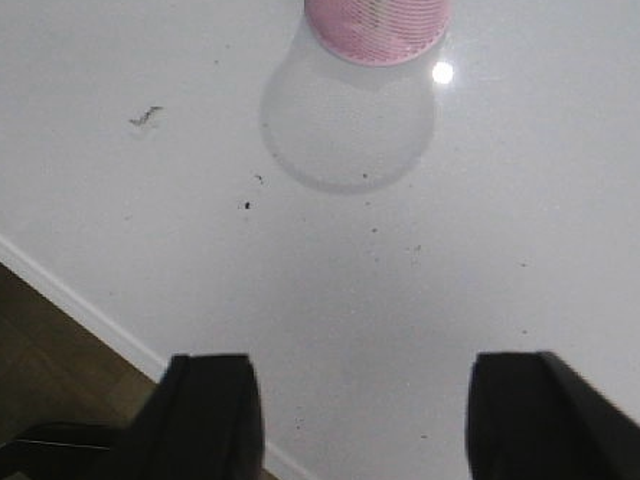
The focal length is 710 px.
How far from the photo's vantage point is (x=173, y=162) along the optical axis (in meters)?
0.372

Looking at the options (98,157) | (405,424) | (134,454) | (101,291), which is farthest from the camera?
(98,157)

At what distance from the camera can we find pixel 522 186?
0.360 meters

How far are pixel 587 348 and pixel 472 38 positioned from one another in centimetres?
17.7

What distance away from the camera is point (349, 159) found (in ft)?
1.210

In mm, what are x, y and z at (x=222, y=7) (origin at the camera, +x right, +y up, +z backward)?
(-55, 131, -401)

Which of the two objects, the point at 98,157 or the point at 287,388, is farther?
the point at 98,157

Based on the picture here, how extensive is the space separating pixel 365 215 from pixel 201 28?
144 millimetres

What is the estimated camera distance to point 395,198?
0.361m

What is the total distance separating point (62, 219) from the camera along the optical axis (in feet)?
1.195

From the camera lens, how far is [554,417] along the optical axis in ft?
0.315

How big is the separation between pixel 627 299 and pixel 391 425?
5.09 inches

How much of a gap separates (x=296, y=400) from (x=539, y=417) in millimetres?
243

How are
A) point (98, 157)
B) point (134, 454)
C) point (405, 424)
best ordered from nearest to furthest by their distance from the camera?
1. point (134, 454)
2. point (405, 424)
3. point (98, 157)

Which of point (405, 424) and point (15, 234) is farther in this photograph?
point (15, 234)

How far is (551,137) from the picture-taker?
36.8 cm

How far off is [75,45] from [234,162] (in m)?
0.115

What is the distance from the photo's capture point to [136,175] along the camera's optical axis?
1.215 feet

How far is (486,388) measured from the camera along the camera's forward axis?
0.341 feet

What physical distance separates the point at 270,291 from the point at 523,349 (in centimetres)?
12.4

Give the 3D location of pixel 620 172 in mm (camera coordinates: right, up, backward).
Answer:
(154, 35, -360)

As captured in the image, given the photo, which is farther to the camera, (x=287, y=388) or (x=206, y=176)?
(x=206, y=176)

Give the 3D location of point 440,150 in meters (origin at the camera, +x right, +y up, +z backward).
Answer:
(0.063, 0.047, -0.368)
